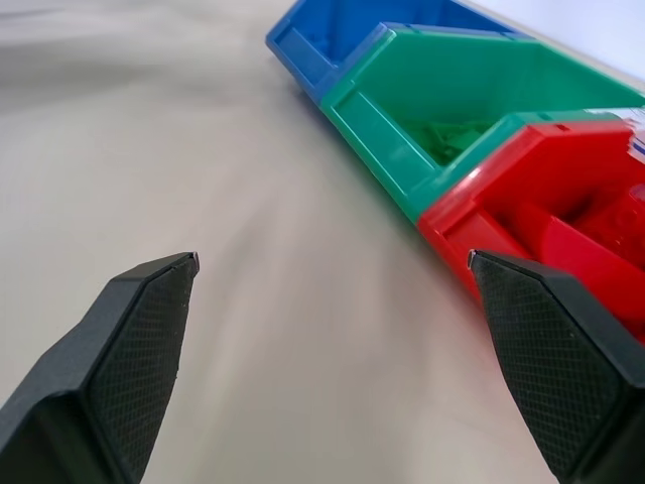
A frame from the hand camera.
Depth check: which is nearer the camera, point [230, 279] or point [471, 437]?
Answer: point [471, 437]
closer one? point [328, 165] / point [189, 255]
Answer: point [189, 255]
Where along the depth axis is point [513, 215], counting from the camera? [millimeters]
Answer: 191
From where this photo was taken, how far away is point [294, 124]? [millimeters]
Answer: 304
What's the depth to point [450, 174]? [millimeters]
Answer: 195
Compute the norm of the vector from point [513, 215] to point [450, 174]. [millimeters]
Answer: 35
